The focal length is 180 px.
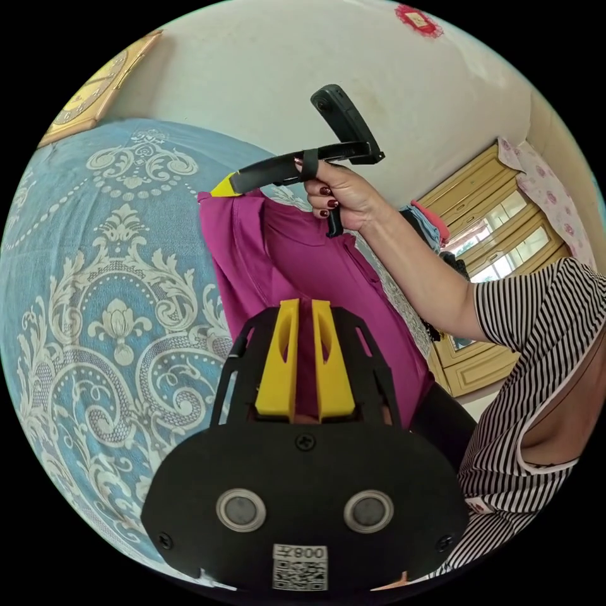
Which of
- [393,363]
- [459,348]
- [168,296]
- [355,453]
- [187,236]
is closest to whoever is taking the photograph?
[355,453]

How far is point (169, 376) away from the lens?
178mm

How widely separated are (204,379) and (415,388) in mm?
737

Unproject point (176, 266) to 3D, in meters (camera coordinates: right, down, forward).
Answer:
(-0.216, -0.070, 0.246)

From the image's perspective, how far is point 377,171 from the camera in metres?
1.279

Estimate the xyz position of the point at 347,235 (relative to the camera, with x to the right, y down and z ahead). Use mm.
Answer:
(191, -329, 743)

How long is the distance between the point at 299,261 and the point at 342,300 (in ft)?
0.572

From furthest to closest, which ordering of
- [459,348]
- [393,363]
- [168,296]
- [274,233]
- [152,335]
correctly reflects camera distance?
[459,348], [393,363], [274,233], [168,296], [152,335]

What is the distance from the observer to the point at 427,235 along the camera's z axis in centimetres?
147.8

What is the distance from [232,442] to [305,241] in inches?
21.95

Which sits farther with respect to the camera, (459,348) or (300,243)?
(459,348)

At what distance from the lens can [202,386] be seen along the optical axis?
0.202m

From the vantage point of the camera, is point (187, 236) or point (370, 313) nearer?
point (187, 236)

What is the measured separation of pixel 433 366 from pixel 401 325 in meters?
2.169

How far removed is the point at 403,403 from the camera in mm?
495

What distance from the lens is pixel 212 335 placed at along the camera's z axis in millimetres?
244

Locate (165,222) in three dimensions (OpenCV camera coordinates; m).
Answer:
(-0.272, -0.168, 0.257)

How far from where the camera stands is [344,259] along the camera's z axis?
0.662m

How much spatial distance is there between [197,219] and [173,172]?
216mm

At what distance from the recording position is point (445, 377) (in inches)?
80.36

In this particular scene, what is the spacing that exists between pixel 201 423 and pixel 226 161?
2.505 feet

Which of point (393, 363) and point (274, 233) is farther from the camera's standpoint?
point (393, 363)

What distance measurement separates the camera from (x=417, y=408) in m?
0.549
